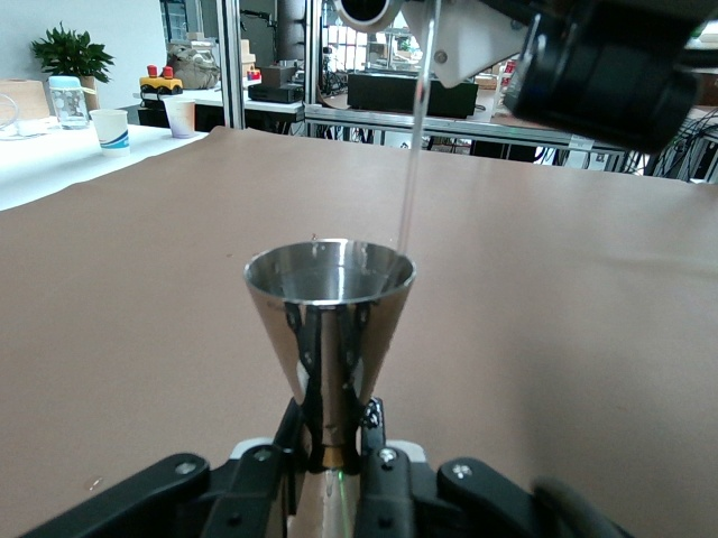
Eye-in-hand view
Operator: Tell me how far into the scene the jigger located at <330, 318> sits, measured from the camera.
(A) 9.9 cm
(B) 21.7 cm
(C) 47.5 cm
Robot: (A) 9.9 cm
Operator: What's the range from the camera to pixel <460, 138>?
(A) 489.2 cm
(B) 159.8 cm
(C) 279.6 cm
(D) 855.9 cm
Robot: (B) 159.8 cm
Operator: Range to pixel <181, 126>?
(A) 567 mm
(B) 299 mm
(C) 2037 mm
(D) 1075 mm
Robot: (D) 1075 mm
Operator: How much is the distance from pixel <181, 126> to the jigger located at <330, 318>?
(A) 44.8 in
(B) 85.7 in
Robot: (A) 44.8 in
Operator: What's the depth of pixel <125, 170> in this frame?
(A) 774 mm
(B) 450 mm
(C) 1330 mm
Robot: (A) 774 mm
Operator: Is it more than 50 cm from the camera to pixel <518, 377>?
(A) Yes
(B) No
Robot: (B) No
